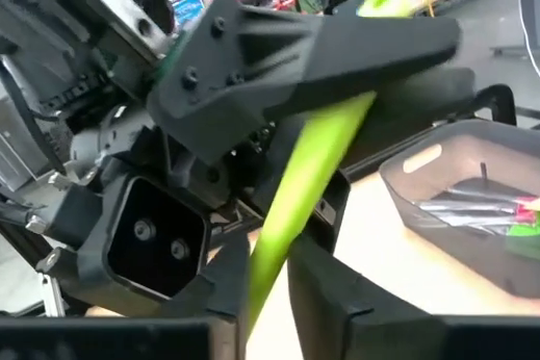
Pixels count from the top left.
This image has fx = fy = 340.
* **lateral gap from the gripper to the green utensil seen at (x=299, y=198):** 0.9 centimeters to the right
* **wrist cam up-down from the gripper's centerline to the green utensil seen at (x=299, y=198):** 1.8 centimeters up
